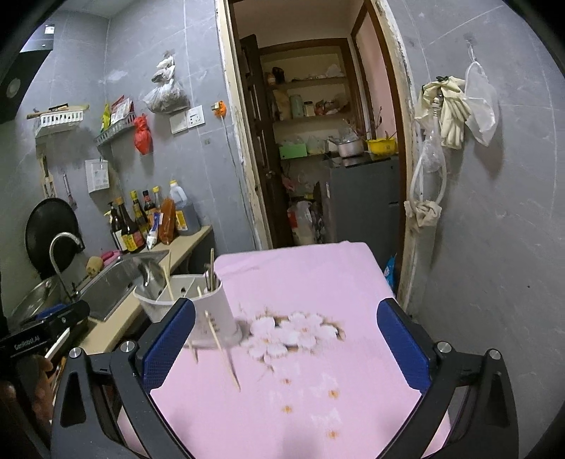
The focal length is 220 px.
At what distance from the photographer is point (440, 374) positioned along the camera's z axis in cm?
4.8

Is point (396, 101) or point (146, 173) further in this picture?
point (146, 173)

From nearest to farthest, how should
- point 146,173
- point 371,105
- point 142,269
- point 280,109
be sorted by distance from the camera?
point 142,269, point 146,173, point 371,105, point 280,109

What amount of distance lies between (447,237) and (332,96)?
69.69 inches

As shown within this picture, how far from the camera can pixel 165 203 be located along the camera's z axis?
860mm

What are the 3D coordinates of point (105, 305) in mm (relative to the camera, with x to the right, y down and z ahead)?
(-756, 282, 653)

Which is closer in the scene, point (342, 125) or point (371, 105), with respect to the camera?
point (371, 105)

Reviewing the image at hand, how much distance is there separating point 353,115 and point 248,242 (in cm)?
166.9

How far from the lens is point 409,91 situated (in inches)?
25.08

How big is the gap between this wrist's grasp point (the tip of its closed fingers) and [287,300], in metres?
0.340

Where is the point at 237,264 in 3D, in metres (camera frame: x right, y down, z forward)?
(-0.132, 0.075, 0.604)

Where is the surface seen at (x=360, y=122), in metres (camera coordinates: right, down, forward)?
(0.713, -1.077, 1.725)

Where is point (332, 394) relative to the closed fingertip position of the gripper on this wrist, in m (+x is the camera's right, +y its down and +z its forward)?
(0.067, 0.183, 0.113)

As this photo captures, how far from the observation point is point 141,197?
95.2 cm

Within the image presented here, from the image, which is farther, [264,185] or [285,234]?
[285,234]

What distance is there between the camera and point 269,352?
13.03 inches

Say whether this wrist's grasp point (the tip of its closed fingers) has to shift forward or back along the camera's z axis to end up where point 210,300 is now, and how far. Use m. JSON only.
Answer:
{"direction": "forward", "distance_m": 0.187}

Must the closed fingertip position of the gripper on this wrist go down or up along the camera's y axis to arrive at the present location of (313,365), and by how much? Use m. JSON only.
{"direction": "down", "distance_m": 0.162}

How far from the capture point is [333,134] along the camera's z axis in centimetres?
195.4

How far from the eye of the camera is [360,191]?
3.960 feet

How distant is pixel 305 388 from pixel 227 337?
0.554 feet

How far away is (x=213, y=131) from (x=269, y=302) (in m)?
0.731

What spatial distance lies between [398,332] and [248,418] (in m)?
0.274

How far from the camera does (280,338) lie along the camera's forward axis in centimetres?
36.2

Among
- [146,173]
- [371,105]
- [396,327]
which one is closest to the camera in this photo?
[396,327]

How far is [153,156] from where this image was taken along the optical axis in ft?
2.826

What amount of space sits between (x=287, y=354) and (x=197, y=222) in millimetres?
778
